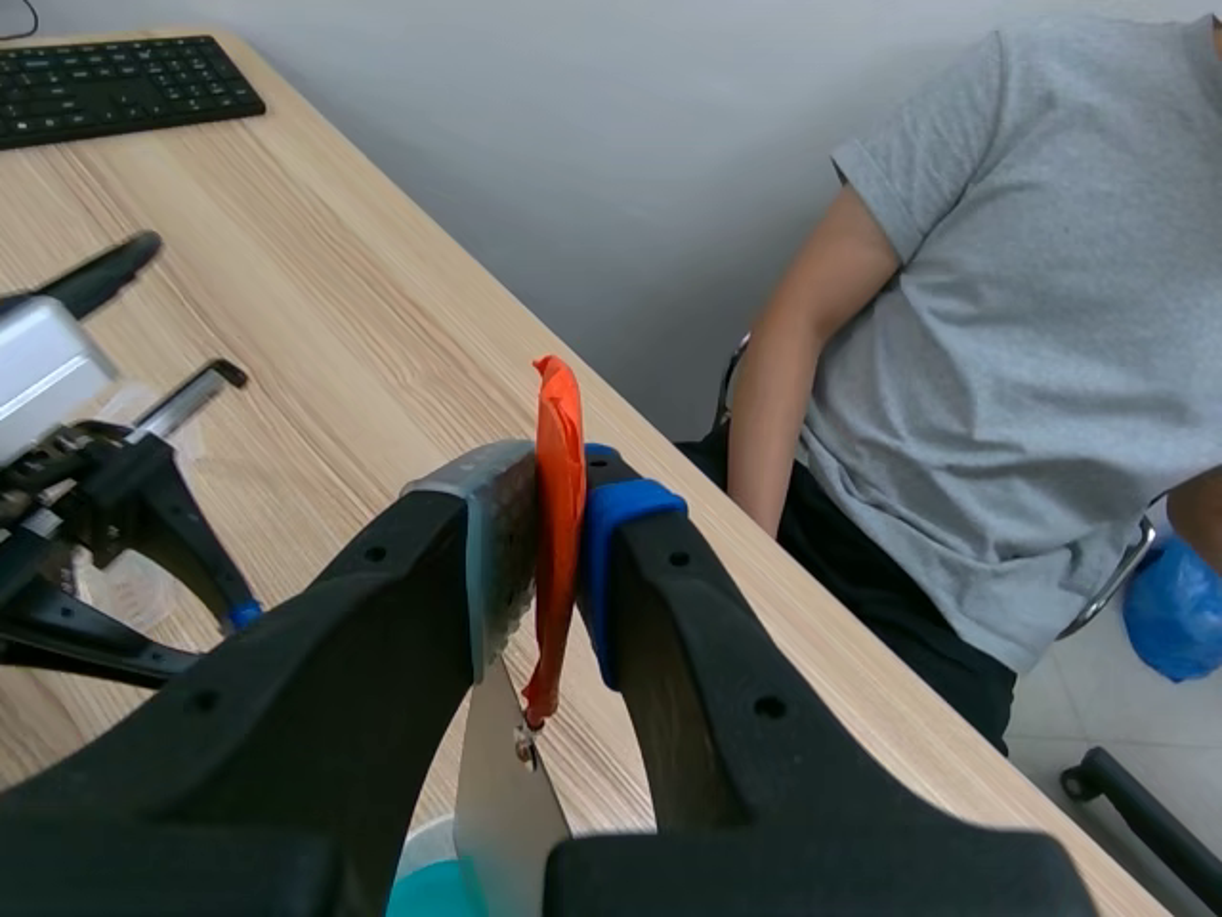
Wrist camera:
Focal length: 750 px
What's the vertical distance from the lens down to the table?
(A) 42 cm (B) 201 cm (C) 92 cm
A
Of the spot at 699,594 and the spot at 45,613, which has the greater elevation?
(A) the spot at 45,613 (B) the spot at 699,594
B
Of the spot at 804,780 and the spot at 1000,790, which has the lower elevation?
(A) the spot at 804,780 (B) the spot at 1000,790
B
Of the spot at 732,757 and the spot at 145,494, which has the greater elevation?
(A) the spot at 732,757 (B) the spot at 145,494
A
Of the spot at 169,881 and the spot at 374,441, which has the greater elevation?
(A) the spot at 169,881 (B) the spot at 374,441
A
